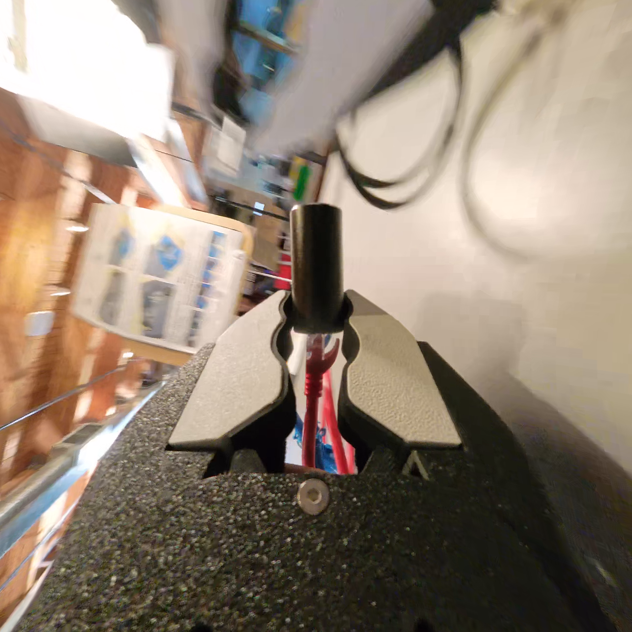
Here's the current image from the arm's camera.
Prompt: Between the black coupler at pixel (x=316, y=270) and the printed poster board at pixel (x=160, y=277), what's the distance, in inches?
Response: roughly 23.0 in

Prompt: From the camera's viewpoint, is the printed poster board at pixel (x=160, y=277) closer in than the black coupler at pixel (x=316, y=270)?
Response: no

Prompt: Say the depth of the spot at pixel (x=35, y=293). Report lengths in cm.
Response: I'd say 273.5 cm.

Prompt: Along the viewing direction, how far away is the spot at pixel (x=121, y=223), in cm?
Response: I'd say 60.1 cm.

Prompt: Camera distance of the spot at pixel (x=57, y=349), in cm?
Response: 378.8 cm or so.

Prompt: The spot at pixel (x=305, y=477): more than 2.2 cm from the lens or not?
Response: yes

